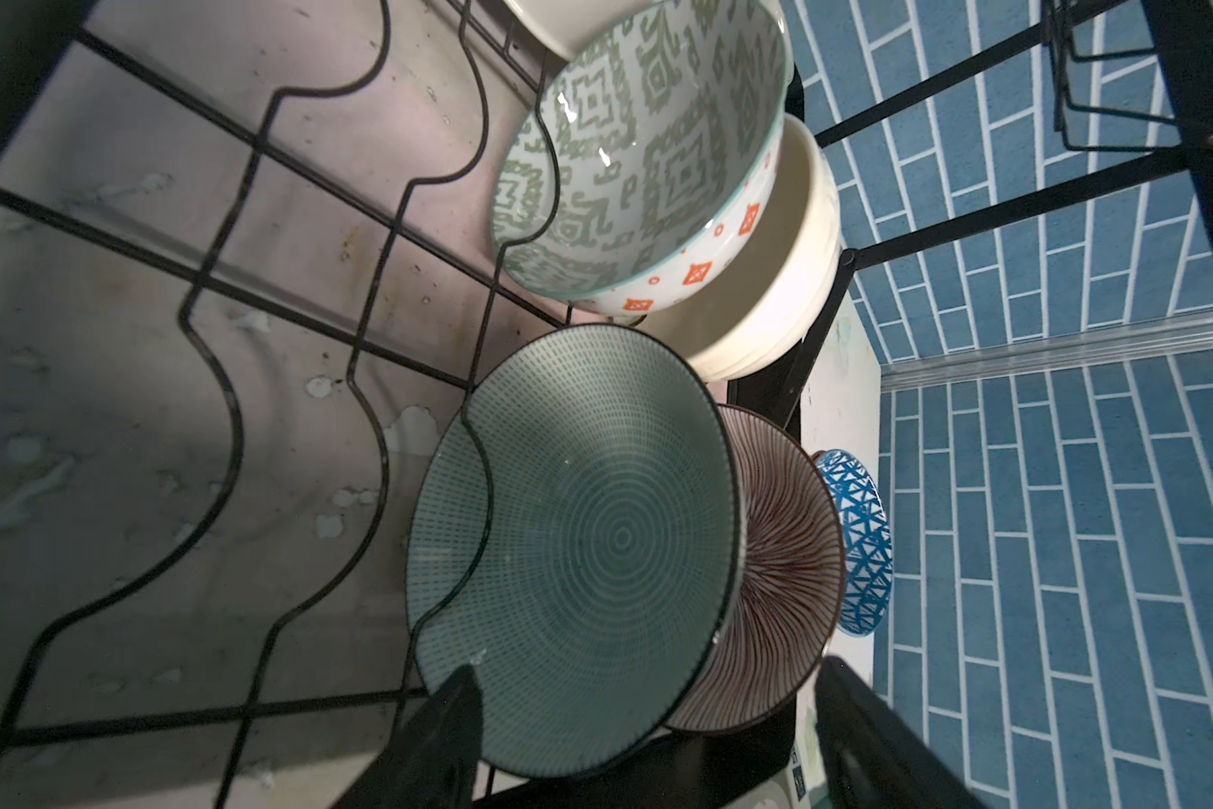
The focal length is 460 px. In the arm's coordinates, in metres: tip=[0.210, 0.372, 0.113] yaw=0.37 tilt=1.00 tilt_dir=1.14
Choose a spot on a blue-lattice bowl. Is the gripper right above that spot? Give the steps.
Blue-lattice bowl: pixel (868, 541)
Spot straight below the gripper: (460, 622)
Gap right in the image: about 0.317 m
Gap up in the image: about 0.006 m
Image right, in the arm's axes = (cos(yaw), sin(yaw)) = (cos(0.37), sin(0.37)) = (0.932, 0.362)
Image up, in the arm's axes = (-sin(yaw), cos(yaw)) = (-0.362, 0.932)
Move = gap right * image right + gap up * image up = 0.317 * (0.932, 0.362) + 0.006 * (-0.362, 0.932) = (0.293, 0.120) m
Target = tip + move = (0.210, 0.372) + (0.293, 0.120) = (0.503, 0.492) m
Distance to move = sqrt(0.293^2 + 0.120^2) = 0.317 m
Lined up (within 0.02 m)? 0.317 >= 0.02, so no
